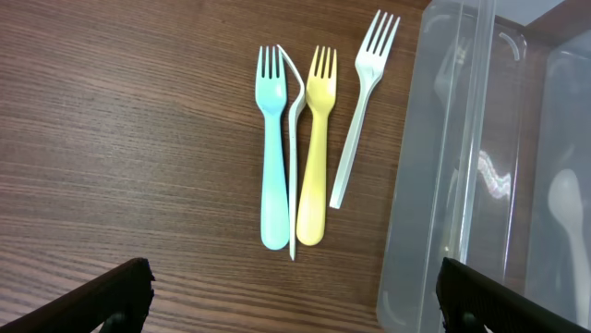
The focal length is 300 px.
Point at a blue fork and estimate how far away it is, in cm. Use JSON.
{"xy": [271, 86], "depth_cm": 24.0}
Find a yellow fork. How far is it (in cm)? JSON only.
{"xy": [320, 87], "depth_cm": 24.9}
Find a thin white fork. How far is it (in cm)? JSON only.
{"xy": [372, 55], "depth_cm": 26.0}
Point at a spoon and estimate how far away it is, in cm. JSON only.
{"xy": [565, 202], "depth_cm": 27.9}
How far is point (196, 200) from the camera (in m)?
0.23
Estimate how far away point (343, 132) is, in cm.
25.3
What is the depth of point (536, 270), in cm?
26.6
